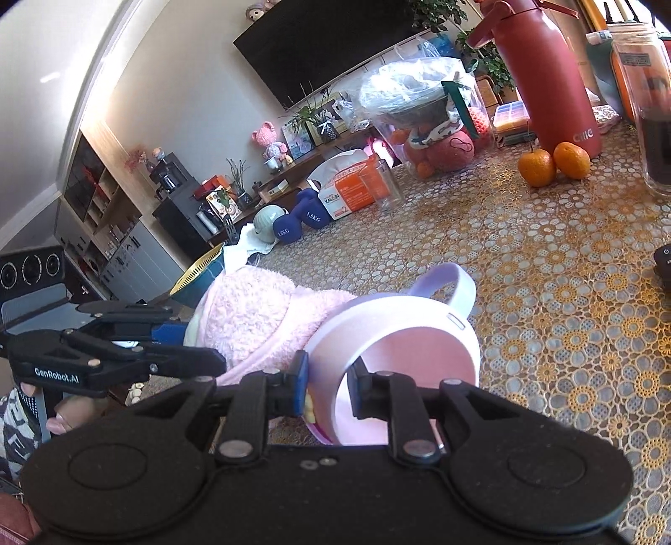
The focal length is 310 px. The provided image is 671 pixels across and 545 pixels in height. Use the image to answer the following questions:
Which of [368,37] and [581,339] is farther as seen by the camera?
[368,37]

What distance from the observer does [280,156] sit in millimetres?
2130

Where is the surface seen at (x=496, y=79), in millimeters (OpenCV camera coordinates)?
(839, -1042, 1150)

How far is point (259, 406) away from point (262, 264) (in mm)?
634

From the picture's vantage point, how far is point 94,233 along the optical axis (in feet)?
11.665

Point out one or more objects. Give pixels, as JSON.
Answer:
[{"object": "pink mug", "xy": [403, 344]}]

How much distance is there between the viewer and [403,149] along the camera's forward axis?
0.536 meters

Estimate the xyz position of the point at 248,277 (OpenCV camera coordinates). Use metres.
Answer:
(-0.044, -0.005, 0.166)

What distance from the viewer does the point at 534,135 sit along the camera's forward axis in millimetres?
398

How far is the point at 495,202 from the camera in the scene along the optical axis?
34.7 cm

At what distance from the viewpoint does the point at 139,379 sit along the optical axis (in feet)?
0.438

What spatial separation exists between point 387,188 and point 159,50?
2.723 metres

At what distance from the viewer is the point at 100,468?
0.127 feet

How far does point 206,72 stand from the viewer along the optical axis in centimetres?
187.1

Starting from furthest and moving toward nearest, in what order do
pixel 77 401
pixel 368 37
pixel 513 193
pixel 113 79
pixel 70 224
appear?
pixel 70 224
pixel 113 79
pixel 368 37
pixel 513 193
pixel 77 401

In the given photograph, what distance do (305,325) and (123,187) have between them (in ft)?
11.298

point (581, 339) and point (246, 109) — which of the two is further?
point (246, 109)

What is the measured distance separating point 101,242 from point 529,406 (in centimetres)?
498.7
